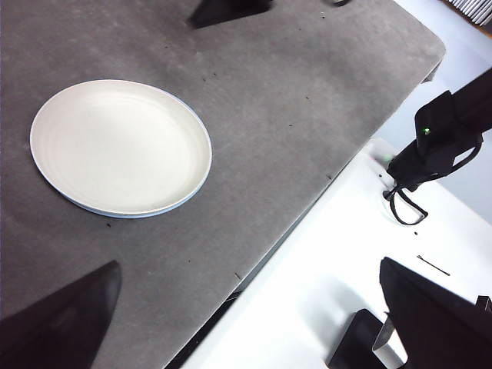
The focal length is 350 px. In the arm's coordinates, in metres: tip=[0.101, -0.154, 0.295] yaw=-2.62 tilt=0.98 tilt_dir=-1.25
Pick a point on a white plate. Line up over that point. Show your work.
White plate: at (124, 149)
Spot straight below the gripper: (175, 367)
Error right in the image ≈ -0.095 m
Error up in the image ≈ 0.244 m
Image right, in the arm's axes = (cos(yaw), sin(yaw)) = (cos(-2.62), sin(-2.62)) = (-0.867, -0.498)
Image up, in the arm's axes = (-sin(yaw), cos(yaw)) = (0.498, -0.867)
Move = error right × image right + error up × image up = -0.095 × (-0.867, -0.498) + 0.244 × (0.498, -0.867) = (0.204, -0.164) m
New position = tip + move = (0.101, -0.154) + (0.204, -0.164) = (0.305, -0.318) m
Length of the move = √(0.204² + (-0.164)²) = 0.262 m
Already lined up (within 0.02 m)? 0.262 ≥ 0.02, so no
